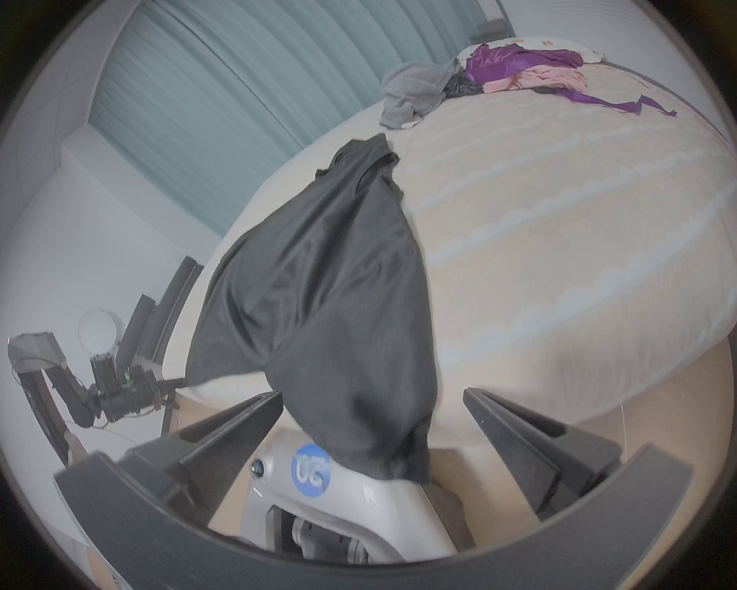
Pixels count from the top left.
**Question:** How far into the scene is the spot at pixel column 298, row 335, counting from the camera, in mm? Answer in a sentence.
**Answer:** Along the camera's viewing axis, the spot at pixel column 298, row 335 is 173 millimetres out.

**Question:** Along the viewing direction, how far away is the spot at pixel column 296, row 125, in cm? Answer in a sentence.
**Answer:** From the viewpoint of this photo, the spot at pixel column 296, row 125 is 119.3 centimetres away.

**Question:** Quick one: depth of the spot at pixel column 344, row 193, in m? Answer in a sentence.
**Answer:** The z-distance from the camera to the spot at pixel column 344, row 193 is 0.299 metres.

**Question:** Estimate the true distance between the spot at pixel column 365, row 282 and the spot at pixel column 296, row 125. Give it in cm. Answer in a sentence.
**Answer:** The direct distance between the spot at pixel column 365, row 282 and the spot at pixel column 296, row 125 works out to 174.9 centimetres.

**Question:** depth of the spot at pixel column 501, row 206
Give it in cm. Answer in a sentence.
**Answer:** From where the picture was taken, the spot at pixel column 501, row 206 is about 13.6 centimetres away.

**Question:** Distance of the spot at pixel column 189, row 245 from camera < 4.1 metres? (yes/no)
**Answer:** Yes.

